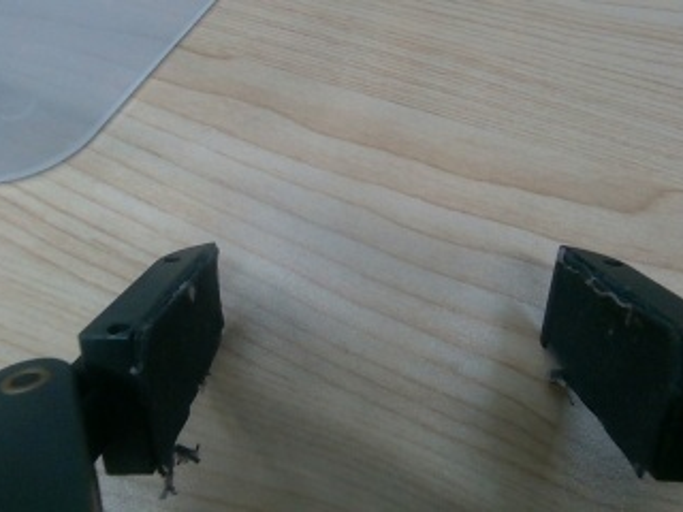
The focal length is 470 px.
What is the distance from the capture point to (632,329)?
0.073m

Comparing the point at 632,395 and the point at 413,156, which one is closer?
the point at 632,395

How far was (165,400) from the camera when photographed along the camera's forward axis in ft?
0.236

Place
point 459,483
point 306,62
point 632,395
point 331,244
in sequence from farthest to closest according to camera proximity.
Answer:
point 306,62
point 331,244
point 459,483
point 632,395

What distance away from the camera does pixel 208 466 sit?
111mm

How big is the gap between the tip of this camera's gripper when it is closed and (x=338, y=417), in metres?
0.035

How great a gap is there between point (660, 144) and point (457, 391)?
0.361 feet

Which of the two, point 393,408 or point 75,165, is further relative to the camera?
point 75,165

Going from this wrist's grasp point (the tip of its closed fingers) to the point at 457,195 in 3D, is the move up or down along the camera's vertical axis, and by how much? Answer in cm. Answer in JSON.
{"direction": "up", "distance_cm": 2.5}

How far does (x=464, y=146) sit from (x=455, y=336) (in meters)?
0.065

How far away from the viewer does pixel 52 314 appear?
5.05 inches

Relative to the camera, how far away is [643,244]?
13.6 centimetres

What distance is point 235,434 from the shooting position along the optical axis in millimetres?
114

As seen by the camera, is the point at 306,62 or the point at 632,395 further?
the point at 306,62

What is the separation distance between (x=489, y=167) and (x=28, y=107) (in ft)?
0.528

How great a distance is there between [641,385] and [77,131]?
0.173m

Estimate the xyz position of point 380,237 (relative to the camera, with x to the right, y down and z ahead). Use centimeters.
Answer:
(1.2, -0.5, 13.8)

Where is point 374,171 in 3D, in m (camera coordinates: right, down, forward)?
(0.010, -0.027, 0.148)

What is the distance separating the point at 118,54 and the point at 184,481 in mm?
152

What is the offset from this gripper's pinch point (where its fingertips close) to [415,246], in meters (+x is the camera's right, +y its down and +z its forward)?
(0.014, -0.009, 0.024)

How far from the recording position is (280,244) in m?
0.137

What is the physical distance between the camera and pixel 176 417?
0.246ft

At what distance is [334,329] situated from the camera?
125mm

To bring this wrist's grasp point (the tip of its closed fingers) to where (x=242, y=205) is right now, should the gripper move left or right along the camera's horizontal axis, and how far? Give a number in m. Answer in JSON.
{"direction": "left", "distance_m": 0.038}

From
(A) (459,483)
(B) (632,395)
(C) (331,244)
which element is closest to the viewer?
(B) (632,395)

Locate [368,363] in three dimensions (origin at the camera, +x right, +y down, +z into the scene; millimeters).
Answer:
(7, 28, 121)

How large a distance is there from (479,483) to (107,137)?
15.3cm
